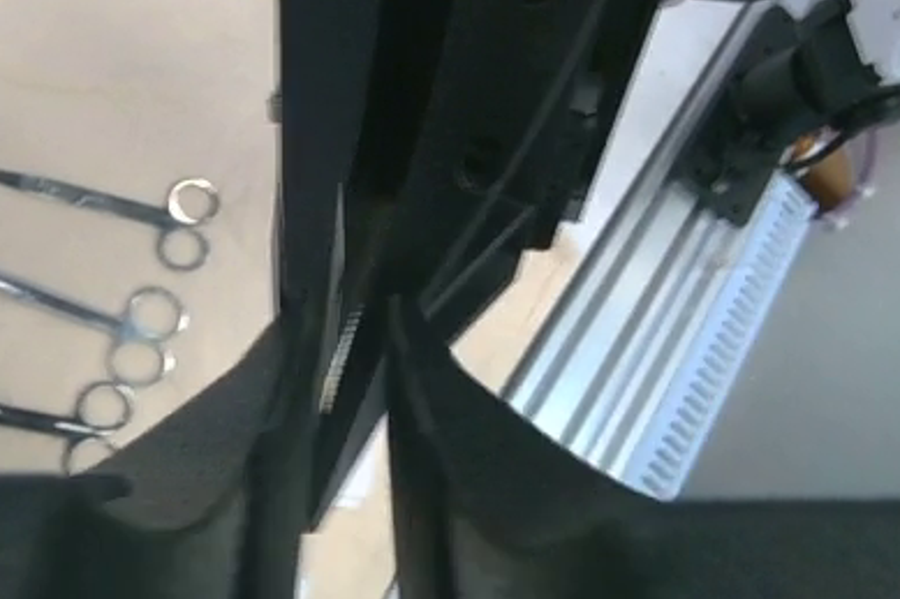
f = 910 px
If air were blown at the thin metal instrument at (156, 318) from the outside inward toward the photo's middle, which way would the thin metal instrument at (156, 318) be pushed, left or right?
right

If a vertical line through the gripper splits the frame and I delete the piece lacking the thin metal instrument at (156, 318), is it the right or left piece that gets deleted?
right

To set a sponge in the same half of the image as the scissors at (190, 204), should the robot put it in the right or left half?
left

